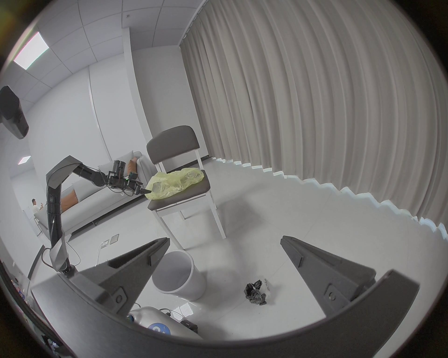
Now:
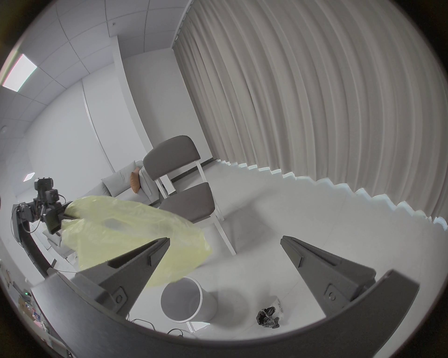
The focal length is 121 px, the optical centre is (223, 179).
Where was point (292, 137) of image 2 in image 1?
[284, 137]
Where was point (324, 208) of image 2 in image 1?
[310, 202]
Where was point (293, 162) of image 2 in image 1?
[283, 161]
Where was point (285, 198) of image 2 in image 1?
[274, 192]
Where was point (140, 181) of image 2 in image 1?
[137, 170]
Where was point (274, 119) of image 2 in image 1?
[268, 120]
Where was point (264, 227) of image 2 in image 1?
[253, 215]
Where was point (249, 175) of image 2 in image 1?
[242, 172]
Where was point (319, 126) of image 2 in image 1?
[308, 129]
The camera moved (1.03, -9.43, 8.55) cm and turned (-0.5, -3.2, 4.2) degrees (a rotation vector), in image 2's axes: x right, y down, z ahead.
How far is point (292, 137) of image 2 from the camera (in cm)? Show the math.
Match in image 1: (284, 137)
Lens distortion: too large to triangulate
Depth ≈ 103.8 cm
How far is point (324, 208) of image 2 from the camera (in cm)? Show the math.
Match in image 1: (310, 202)
Lens distortion: too large to triangulate
Depth ≈ 76.1 cm
